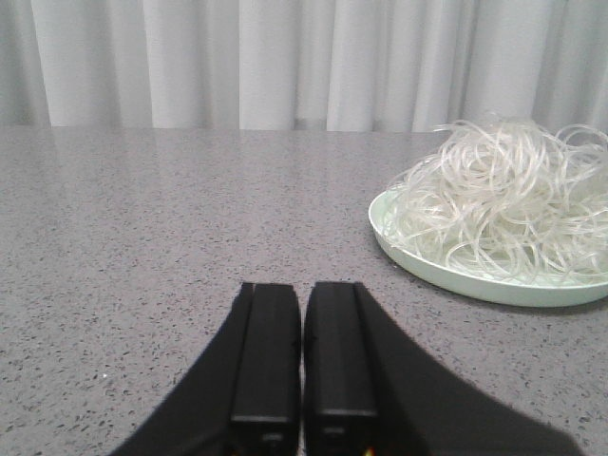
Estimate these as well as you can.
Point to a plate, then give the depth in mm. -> column 494, row 286, 271mm
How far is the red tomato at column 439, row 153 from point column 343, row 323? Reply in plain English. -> I can't answer that: there isn't a red tomato in the photo.
